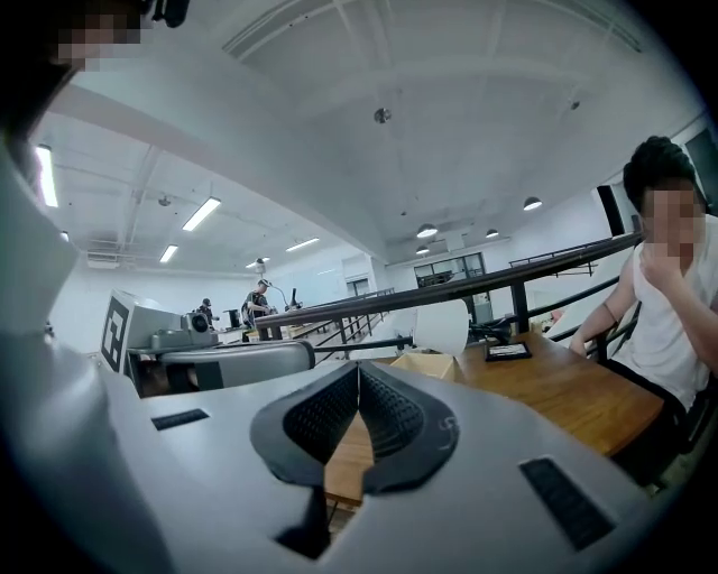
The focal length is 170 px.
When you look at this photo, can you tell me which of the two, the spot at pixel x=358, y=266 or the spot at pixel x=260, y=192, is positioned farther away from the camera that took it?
The spot at pixel x=358, y=266 is the more distant one.
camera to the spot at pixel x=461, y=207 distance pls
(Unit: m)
Close to 4.52 metres.
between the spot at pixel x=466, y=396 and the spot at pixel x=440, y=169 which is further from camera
Looks like the spot at pixel x=440, y=169.
